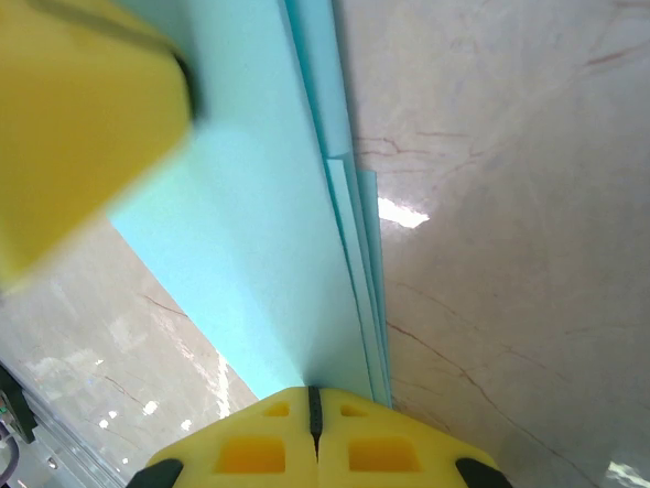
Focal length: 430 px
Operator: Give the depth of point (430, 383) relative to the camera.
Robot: 7.3 centimeters
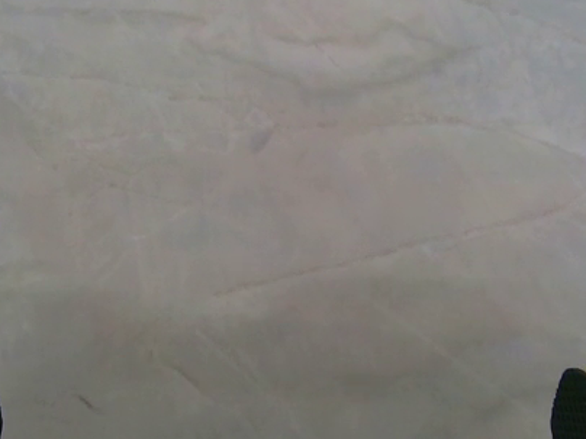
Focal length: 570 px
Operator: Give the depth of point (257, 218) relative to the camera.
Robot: 16.3 centimeters
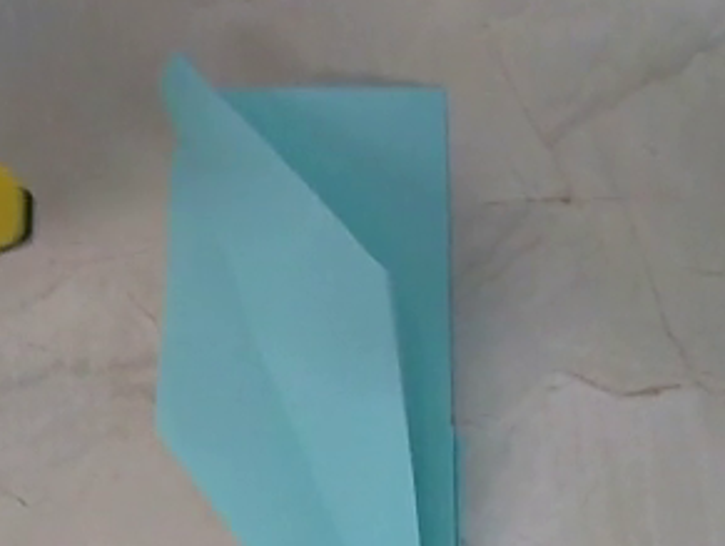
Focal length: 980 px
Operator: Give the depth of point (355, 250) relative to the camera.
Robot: 26.5 centimeters
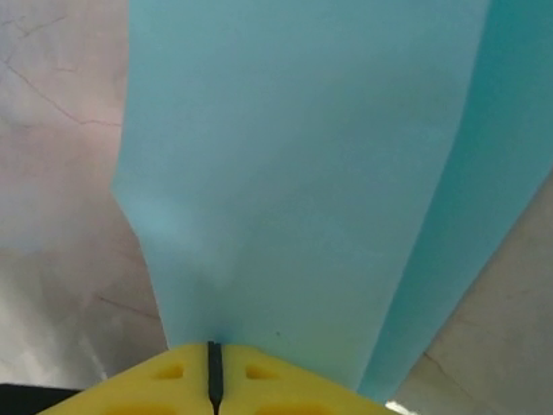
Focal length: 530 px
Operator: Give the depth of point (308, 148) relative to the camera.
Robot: 8.2 centimeters
